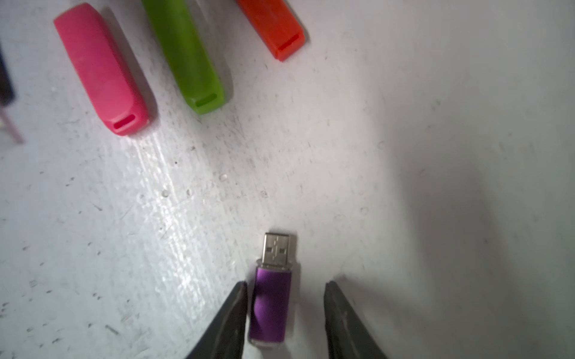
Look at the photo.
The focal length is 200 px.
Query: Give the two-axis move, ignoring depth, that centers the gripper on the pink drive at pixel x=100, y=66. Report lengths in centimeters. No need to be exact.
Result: 8 left, then 9 up
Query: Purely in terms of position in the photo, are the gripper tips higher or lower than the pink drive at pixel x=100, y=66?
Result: lower
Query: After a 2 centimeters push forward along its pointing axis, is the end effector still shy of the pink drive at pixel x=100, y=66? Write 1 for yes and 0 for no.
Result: 1
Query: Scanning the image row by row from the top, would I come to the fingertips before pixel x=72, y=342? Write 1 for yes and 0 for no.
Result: 1
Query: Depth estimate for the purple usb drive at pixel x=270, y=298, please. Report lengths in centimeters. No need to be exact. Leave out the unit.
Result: 9
